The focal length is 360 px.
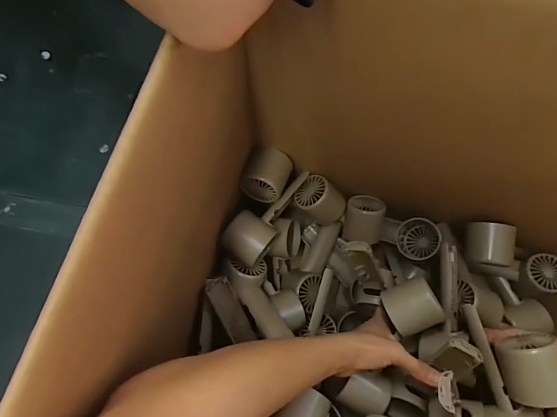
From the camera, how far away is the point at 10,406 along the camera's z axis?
142 millimetres

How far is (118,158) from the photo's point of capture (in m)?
0.17

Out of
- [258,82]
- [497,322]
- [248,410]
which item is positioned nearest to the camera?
[248,410]

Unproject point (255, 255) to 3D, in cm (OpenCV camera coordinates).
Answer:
(-2.8, 5.6, 42.6)

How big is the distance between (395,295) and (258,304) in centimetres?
16.1

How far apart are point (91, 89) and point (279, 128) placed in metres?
0.20

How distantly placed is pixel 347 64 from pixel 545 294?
1.488 ft

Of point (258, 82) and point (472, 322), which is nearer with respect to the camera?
point (258, 82)

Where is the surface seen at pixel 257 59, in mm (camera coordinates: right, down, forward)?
(-18, -127, 305)

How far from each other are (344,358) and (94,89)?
0.36 meters

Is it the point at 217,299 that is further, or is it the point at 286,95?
the point at 217,299

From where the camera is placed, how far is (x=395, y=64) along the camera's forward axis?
0.885 feet

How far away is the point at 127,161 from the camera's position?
0.17m

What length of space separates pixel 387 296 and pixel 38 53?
0.43 metres

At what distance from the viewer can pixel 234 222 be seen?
0.43m

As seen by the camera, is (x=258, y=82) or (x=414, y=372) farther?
(x=414, y=372)

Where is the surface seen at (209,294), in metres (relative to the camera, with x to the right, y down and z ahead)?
(-0.082, 0.102, 0.423)

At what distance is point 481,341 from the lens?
38.6cm

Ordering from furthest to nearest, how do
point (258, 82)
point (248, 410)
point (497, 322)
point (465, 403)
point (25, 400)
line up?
1. point (497, 322)
2. point (465, 403)
3. point (258, 82)
4. point (248, 410)
5. point (25, 400)

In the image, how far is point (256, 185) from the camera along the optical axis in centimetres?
46.4

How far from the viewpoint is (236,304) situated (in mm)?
446

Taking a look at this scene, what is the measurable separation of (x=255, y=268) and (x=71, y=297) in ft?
1.02

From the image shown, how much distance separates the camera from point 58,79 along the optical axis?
31.6 cm
